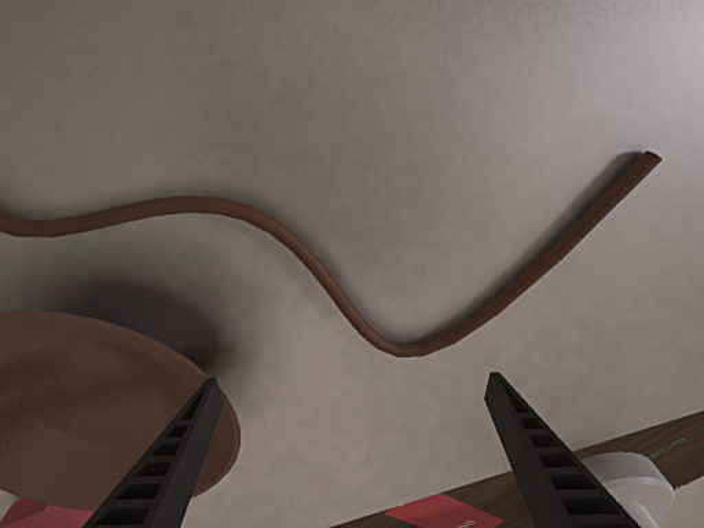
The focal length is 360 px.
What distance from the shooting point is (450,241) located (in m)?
0.159

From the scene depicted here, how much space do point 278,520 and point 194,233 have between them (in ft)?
0.775

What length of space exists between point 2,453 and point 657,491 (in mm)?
398

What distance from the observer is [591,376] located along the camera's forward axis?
0.209 metres

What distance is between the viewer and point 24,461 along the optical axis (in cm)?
19.2

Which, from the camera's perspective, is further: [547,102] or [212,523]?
[212,523]

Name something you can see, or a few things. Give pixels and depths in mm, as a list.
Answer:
- plate (91, 407): 190 mm
- block (43, 516): 215 mm

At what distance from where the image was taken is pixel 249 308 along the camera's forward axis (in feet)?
0.558

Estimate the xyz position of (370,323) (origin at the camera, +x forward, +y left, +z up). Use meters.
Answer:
(0.179, -0.009, -0.030)

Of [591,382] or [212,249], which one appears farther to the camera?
[591,382]

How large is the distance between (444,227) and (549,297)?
0.232 ft

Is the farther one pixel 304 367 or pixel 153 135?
pixel 304 367

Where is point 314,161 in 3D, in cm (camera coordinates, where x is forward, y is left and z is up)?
(13.8, 1.5, 4.0)

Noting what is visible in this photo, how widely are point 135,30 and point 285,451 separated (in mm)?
225

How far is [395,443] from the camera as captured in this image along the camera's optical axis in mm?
229

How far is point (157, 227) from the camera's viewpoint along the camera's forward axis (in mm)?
147

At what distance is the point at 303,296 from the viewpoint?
168 millimetres

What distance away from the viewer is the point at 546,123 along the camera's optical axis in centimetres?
13.6
